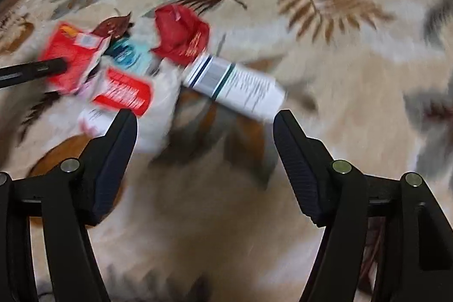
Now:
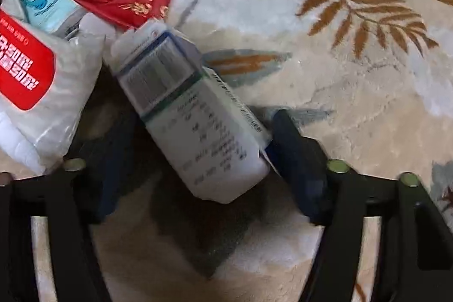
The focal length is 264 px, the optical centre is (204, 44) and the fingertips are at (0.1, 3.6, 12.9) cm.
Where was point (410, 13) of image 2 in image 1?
[364, 3]
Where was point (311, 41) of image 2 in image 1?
[299, 42]
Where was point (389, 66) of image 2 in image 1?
[348, 42]
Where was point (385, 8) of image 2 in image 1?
[345, 6]
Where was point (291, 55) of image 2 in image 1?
[287, 53]
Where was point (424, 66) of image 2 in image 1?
[377, 34]
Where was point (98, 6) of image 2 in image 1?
[166, 54]
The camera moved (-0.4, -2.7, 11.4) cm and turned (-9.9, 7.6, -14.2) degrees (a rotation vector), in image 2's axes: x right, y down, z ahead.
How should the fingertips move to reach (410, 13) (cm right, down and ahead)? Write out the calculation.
In image 1: (364, 3)
Lens distortion: too large to triangulate
Depth ≈ 16.9 cm
Right of the camera ≈ 17.2 cm
Down from the camera ≈ -2.6 cm
Offset = (right, down, depth) - fingertips = (17.2, -2.6, 16.9) - (0.1, 3.6, 12.9) = (17.1, -6.2, 4.0) cm
Between the fingers? no
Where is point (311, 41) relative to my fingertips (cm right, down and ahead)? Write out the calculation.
In image 1: (299, 42)
Lens distortion: small
Corrected for the turn = (299, 42) rotated by (9.9, -7.6, 14.2) degrees = (265, 16)
Disparity in x = 265 - 311 = -46 px
Pixels from centre = 265 - 204 = 61 px
Depth = (focal length × move right - pixels from centre × move ahead) / disparity = (264 × (-0.4) - 61 × 11.4) / (-46) = (-105.6 - 695.4) / (-46) = -801 / (-46) = 17.4 cm
Right of the camera ≈ 7.5 cm
Down from the camera ≈ -0.2 cm
Offset = (right, down, depth) - fingertips = (7.5, -0.2, 17.4) - (0.1, 3.6, 12.9) = (7.4, -3.8, 4.5) cm
Between the fingers? no
